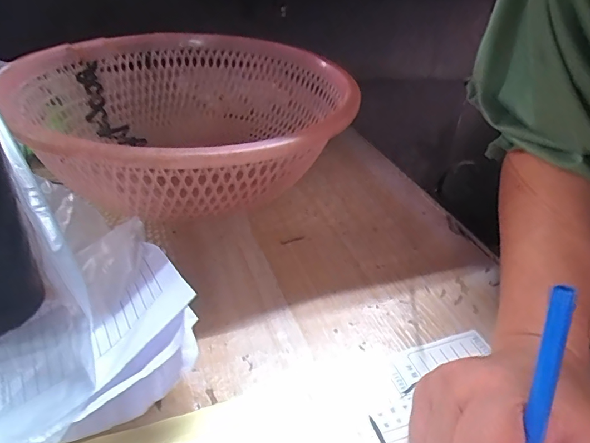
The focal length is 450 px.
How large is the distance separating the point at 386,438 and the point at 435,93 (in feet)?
3.16

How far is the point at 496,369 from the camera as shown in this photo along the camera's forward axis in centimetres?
20.9

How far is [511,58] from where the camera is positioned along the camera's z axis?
1.027 ft

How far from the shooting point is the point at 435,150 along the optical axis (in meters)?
1.16

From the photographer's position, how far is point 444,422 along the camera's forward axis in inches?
8.08

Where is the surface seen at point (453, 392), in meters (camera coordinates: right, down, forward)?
(0.075, 0.081, 0.212)

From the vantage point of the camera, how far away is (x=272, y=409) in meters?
0.26

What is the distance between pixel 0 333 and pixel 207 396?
0.477ft

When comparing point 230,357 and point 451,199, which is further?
point 451,199

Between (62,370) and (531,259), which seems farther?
(531,259)

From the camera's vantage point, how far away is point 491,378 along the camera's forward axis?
205 mm

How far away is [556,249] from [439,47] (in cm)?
84.8

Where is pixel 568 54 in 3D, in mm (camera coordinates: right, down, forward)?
(147, -90, 239)

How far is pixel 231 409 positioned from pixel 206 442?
2.3 cm

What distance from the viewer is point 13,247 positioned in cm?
29.6

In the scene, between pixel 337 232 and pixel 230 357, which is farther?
pixel 337 232

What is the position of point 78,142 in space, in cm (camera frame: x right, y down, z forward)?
(-14.1, -5.1, 28.9)

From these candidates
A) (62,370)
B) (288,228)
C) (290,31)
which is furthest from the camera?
(290,31)

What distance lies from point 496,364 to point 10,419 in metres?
0.25

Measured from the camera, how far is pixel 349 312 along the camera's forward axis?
328 millimetres

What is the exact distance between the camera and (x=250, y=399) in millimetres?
264

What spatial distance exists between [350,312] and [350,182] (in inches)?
8.13

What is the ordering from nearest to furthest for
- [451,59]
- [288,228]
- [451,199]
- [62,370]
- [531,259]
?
1. [62,370]
2. [531,259]
3. [288,228]
4. [451,59]
5. [451,199]
